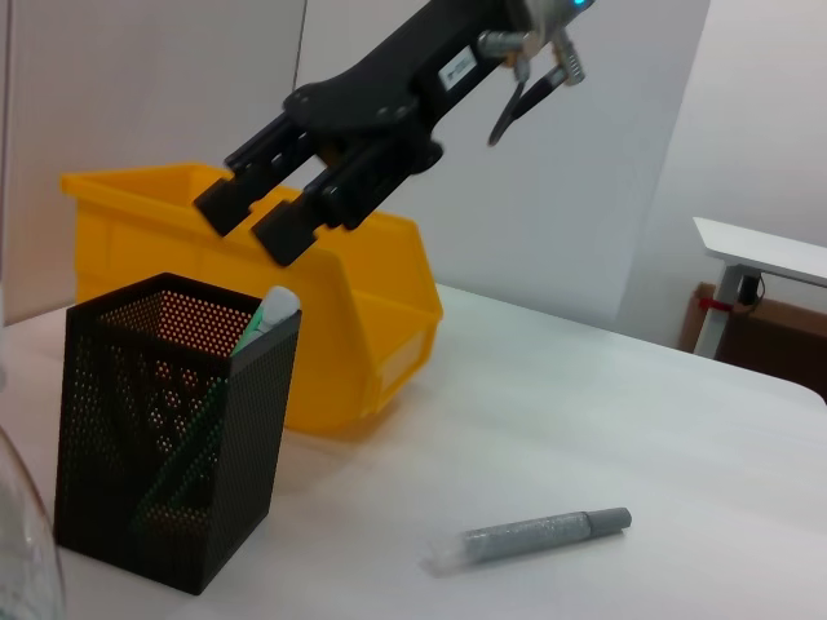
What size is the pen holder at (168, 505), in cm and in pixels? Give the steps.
True span ≈ 13.1 cm
Edge pixels: (141, 575), (190, 281)
Span in pixels = √((190 − 141)² + (575 − 281)²) = 298 px
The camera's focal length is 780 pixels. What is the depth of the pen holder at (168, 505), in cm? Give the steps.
Depth = focal length × true span ÷ span in pixels = 780 × 13.1 ÷ 298 = 34.3 cm
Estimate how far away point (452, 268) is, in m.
0.877
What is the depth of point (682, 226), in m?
2.668
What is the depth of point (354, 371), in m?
0.447
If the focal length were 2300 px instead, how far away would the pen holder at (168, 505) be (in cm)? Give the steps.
Depth = focal length × true span ÷ span in pixels = 2300 × 13.1 ÷ 298 = 101.1 cm
